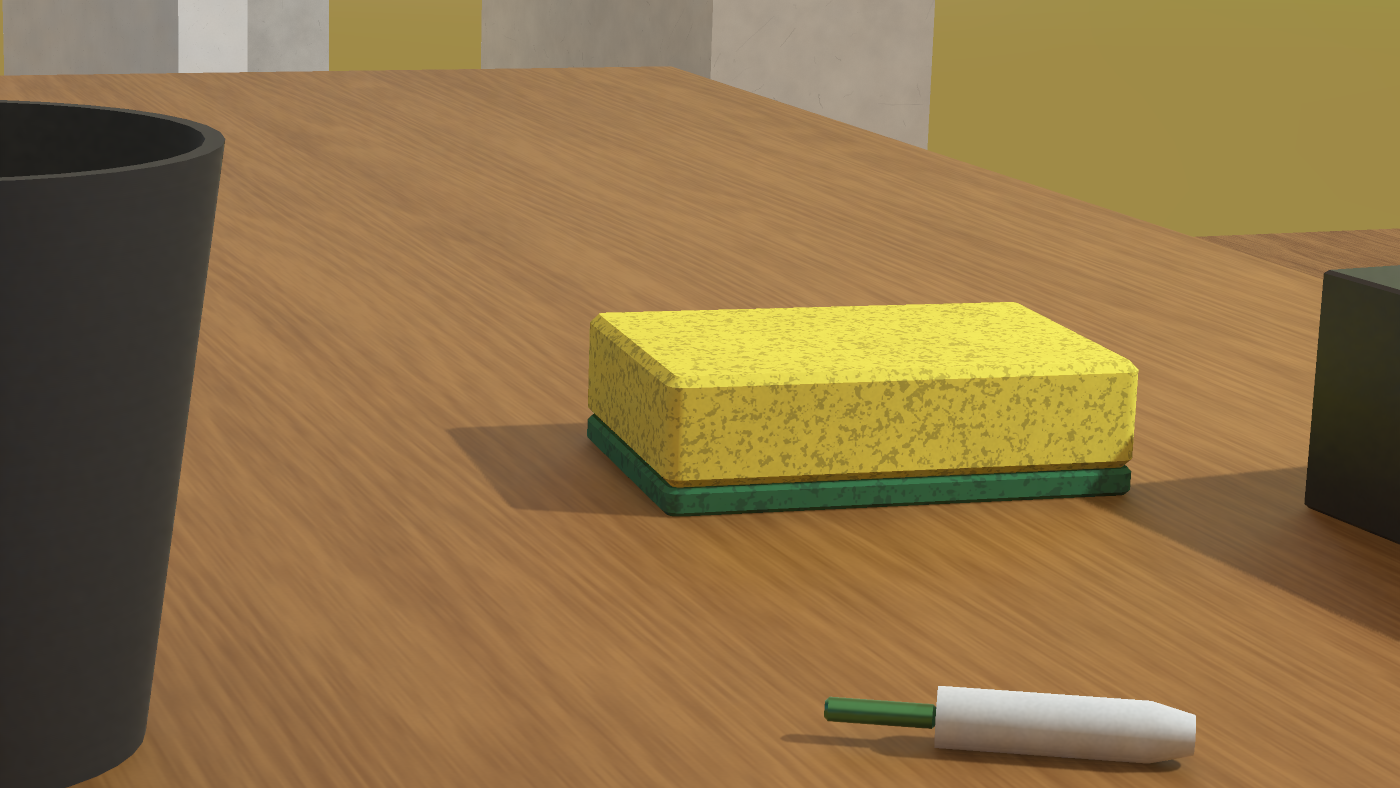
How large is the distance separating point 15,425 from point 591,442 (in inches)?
9.97

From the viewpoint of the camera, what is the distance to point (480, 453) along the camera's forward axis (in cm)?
63.1

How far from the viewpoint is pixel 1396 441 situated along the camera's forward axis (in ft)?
1.904

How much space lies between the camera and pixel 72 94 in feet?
3.917

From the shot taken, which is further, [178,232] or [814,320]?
[814,320]

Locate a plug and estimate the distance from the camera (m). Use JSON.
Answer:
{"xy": [1035, 723], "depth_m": 0.450}

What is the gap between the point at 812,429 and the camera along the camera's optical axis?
0.588 meters

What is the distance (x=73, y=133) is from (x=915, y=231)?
19.73 inches

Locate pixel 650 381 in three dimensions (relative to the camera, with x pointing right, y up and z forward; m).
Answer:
(-0.010, 0.003, 0.591)

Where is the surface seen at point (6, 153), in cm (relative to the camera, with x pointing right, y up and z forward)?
(-11.4, 3.9, 46.5)

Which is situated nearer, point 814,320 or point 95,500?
point 95,500

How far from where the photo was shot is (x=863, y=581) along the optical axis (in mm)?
545

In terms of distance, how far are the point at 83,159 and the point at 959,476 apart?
0.216 meters

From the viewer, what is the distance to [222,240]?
87.5 cm

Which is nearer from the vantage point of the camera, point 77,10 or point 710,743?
point 710,743

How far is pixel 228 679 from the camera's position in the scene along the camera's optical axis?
0.478m

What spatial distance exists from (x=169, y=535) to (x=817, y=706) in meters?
0.112

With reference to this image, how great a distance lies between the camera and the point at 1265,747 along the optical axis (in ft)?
1.516
